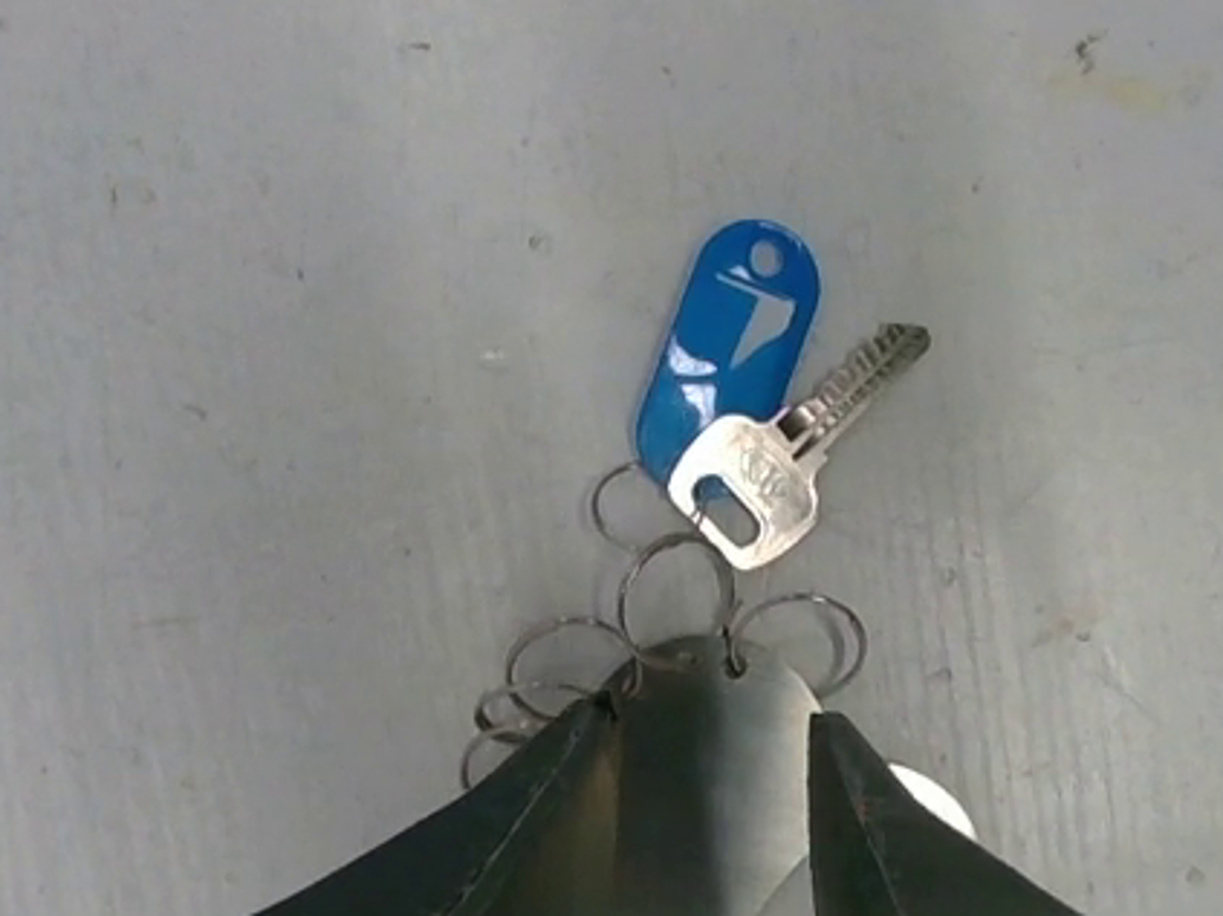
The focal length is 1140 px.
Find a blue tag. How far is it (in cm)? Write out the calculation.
Pixel: (730, 359)
Endpoints: (669, 336), (789, 380)
Size in the image = √((789 - 669)² + (380 - 336)²) = 128 px
Actual size ≈ 2.2 cm
Depth = focal length × actual size / size in the image = 1140 × 2.2 / 128 = 19.6 cm
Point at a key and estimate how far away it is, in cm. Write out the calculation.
Pixel: (767, 460)
Endpoints: (704, 532), (909, 328)
Size in the image = √((909 - 704)² + (532 - 328)²) = 289 px
Actual size ≈ 5.1 cm
Depth = focal length × actual size / size in the image = 1140 × 5.1 / 289 = 20.1 cm
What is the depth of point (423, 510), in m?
0.197
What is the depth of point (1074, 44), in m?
0.202
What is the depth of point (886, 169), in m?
0.200
